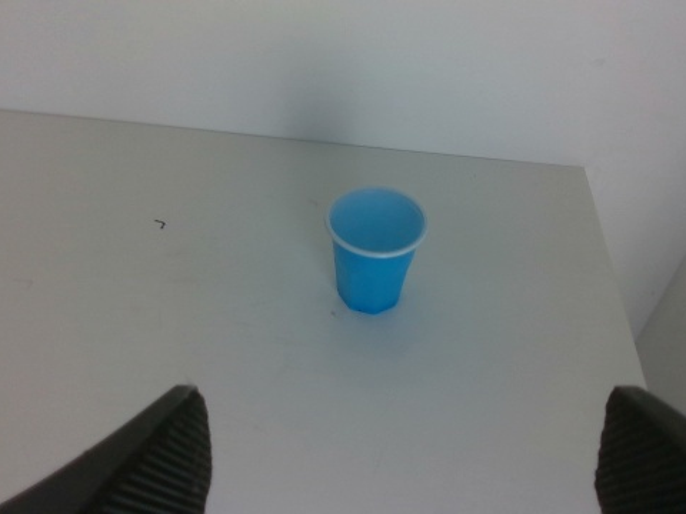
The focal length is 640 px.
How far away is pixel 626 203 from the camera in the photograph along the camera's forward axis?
2.179ft

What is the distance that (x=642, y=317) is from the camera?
2.588 ft

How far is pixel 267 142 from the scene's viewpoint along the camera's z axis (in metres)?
0.62

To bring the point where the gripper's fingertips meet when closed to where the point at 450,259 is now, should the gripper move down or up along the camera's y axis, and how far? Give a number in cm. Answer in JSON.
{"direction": "up", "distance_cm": 3.1}

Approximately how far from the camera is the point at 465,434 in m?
0.41

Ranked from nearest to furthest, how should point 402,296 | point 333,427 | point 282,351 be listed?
point 333,427, point 282,351, point 402,296

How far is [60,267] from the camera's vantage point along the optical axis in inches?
19.69

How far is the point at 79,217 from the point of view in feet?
1.77

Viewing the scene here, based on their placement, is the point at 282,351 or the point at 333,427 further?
the point at 282,351

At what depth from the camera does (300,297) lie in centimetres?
48.9

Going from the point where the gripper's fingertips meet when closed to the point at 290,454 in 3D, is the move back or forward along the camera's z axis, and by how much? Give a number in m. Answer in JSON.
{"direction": "forward", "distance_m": 0.283}

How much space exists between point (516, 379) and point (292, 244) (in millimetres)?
205

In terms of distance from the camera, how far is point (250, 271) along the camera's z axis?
1.655ft

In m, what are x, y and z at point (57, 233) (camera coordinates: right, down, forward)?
(-0.227, -0.019, 0.526)

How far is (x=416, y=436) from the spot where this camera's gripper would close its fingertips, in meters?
0.31

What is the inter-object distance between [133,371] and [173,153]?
23.9 centimetres

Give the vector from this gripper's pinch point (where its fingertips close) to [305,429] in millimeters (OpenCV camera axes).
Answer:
(-36, 77, 295)

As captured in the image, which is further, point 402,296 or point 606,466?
point 402,296

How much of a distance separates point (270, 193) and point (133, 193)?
11.6 cm

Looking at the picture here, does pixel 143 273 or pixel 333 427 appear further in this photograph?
pixel 143 273

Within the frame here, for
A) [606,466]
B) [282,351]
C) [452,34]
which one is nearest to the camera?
[606,466]

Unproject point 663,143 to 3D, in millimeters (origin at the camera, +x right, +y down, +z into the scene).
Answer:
(307, -109, 610)

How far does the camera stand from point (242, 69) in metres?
0.59

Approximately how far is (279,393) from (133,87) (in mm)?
347

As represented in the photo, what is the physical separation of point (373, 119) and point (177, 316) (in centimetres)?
27.2

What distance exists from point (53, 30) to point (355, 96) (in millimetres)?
271

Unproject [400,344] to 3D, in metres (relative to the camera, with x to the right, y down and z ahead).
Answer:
(0.042, 0.063, 0.462)
